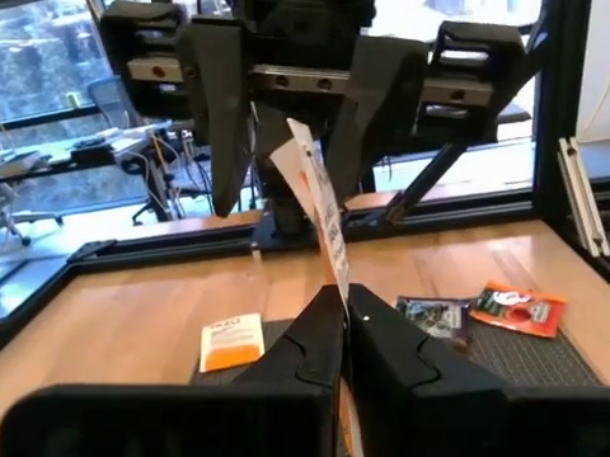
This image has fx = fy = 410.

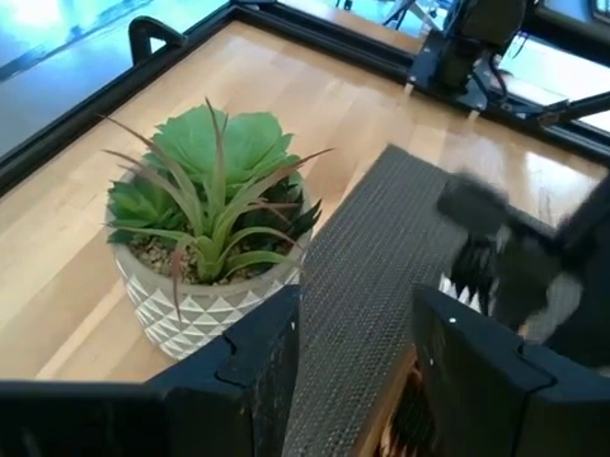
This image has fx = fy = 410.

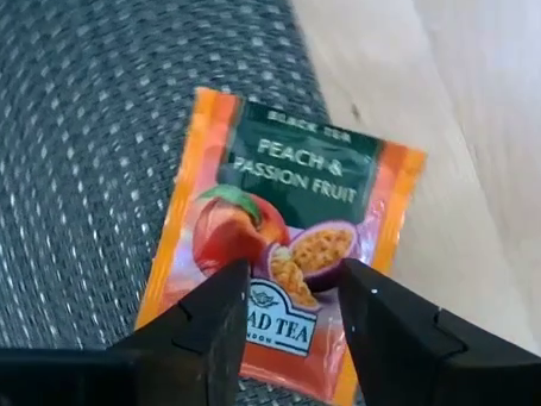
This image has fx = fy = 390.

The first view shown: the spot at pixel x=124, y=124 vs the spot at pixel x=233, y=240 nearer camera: the spot at pixel x=233, y=240
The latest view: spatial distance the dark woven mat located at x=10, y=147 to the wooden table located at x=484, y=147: 0.14 meters
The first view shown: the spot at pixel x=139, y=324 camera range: 0.51 meters
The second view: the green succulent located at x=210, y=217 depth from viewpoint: 0.24 meters
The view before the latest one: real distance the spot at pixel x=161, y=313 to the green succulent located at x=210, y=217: 0.07 meters
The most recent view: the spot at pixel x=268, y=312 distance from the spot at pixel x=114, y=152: 0.06 meters
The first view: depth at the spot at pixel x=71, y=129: 3.27 meters
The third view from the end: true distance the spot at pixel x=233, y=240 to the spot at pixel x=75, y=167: 1.47 meters
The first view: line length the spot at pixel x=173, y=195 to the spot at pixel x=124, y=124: 0.99 meters
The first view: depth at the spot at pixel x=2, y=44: 3.09 meters
